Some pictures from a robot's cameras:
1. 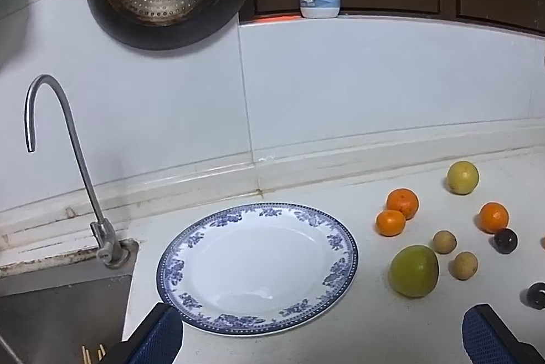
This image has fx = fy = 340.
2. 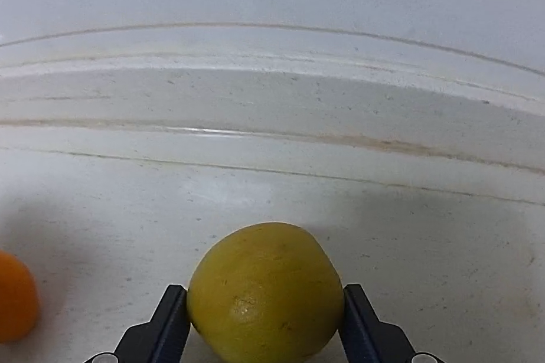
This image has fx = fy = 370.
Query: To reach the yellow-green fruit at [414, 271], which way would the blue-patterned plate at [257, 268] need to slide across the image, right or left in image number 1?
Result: Right.
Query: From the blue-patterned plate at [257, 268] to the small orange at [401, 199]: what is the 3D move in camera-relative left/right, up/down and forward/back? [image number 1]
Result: Right: 6.6 inches, up: 3.0 inches, forward: 2.5 inches.
